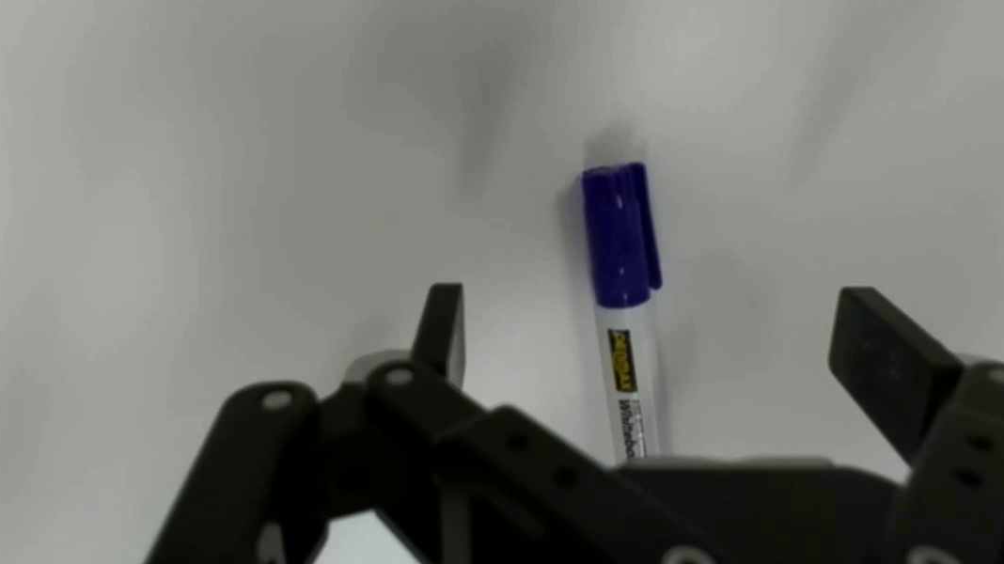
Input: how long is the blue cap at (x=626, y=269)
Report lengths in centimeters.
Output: Best guess, 4.0 centimetres.
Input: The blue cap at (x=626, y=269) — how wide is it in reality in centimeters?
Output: Roughly 1.9 centimetres.
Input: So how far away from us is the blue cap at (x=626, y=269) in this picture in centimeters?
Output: It's about 19.3 centimetres away.
